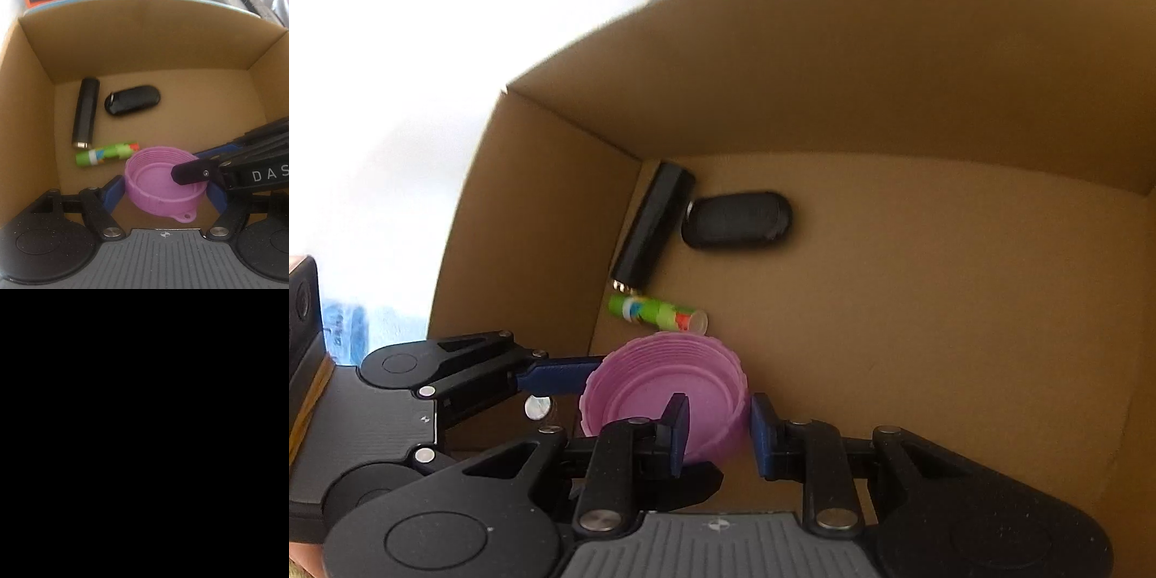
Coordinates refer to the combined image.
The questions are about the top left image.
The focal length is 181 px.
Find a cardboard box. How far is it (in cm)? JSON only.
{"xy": [141, 34], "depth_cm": 15.0}
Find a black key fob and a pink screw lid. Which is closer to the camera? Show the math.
Black key fob: at (132, 100), depth ≈ 18.8 cm
Pink screw lid: at (162, 183), depth ≈ 15.1 cm
Comparison: 15.1 < 18.8
Closer to the camera: pink screw lid
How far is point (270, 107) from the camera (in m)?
0.237
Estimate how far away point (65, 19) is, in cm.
10.4
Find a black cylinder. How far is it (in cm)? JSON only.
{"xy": [86, 113], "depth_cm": 16.3}
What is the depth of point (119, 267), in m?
0.040
